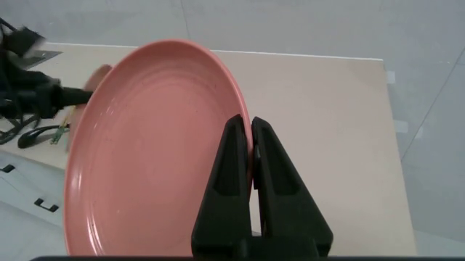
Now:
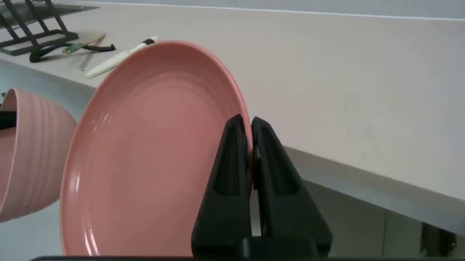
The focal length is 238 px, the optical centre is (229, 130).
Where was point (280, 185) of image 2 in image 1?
on the gripper
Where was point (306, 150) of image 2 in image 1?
hidden
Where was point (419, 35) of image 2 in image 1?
[338, 81]
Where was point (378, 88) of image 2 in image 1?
[298, 156]
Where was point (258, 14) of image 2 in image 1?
hidden
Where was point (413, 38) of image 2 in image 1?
[333, 84]
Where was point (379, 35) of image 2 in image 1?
[308, 82]
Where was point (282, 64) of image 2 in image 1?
hidden
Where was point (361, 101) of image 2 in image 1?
hidden
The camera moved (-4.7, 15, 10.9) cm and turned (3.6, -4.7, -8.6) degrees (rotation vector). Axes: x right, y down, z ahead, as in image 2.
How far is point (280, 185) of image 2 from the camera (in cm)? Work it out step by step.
Same point in image 1: it moves with the camera, so can't triangulate
Estimated depth: about 8.6 cm
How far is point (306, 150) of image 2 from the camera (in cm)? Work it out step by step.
Same point in image 1: hidden, so can't triangulate
Estimated depth: about 22.1 cm
